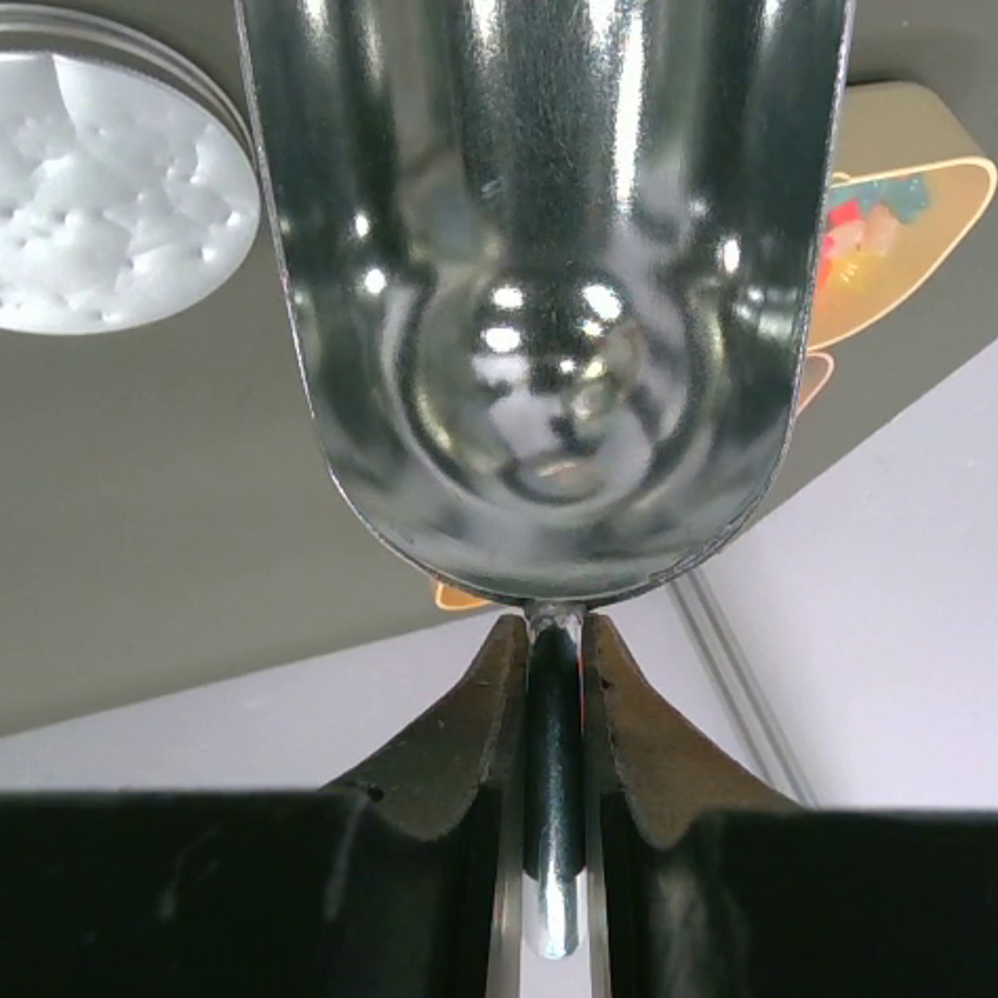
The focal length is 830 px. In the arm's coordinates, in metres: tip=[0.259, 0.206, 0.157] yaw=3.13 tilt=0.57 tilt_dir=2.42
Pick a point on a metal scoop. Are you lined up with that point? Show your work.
Metal scoop: at (546, 205)
Going straight down, the gripper lands at: (297, 77)
Offset right in the image ≈ 0.013 m
Offset up in the image ≈ 0.073 m (measured in the arm's xy plane; from this camera angle, the point appears below the landing spot)
Image right, in the arm's axes = (cos(yaw), sin(yaw)) = (cos(3.13), sin(3.13)) = (-1.000, 0.012)
Image up, in the arm's axes = (-sin(yaw), cos(yaw)) = (-0.012, -1.000)
Move = offset right * image right + offset up * image up = 0.013 * (-1.000, 0.012) + 0.073 * (-0.012, -1.000) = (-0.014, -0.073) m
New position = tip + move = (0.259, 0.206) + (-0.014, -0.073) = (0.245, 0.133) m
Distance to move = sqrt((-0.014)^2 + (-0.073)^2) = 0.074 m
Lined up (within 0.02 m)? 0.074 >= 0.02, so no
